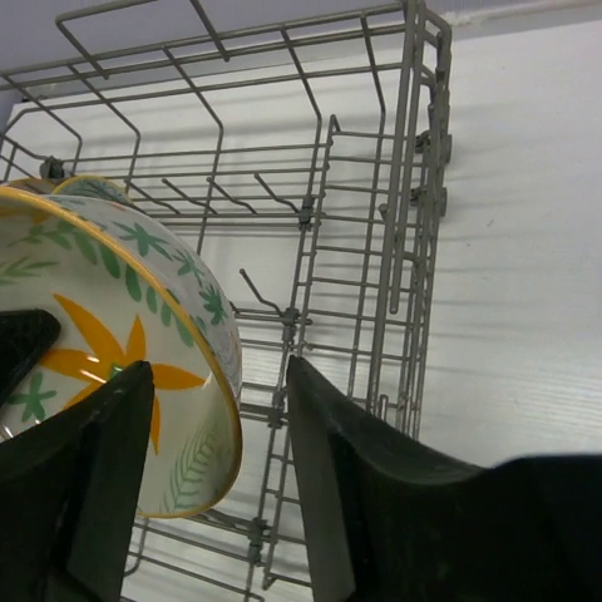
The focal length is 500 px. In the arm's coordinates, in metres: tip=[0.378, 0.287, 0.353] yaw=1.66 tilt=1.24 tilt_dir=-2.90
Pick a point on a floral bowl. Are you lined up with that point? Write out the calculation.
Floral bowl: at (132, 295)
Spot straight below the gripper: (381, 436)
Offset right in the image ≈ -0.041 m
Offset up in the image ≈ 0.034 m
Image right, in the arm's axes = (cos(yaw), sin(yaw)) = (cos(1.66), sin(1.66)) = (-0.089, 0.996)
Image up, in the arm's axes = (-sin(yaw), cos(yaw)) = (-0.996, -0.089)
Move = offset right × image right + offset up × image up = -0.041 × (-0.089, 0.996) + 0.034 × (-0.996, -0.089) = (-0.030, -0.044) m
Goal = tip + move = (0.378, 0.287) + (-0.030, -0.044) = (0.348, 0.243) m
Length of the move = √((-0.030)² + (-0.044)²) = 0.053 m
Lined up (within 0.02 m)? 0.053 ≥ 0.02, so no
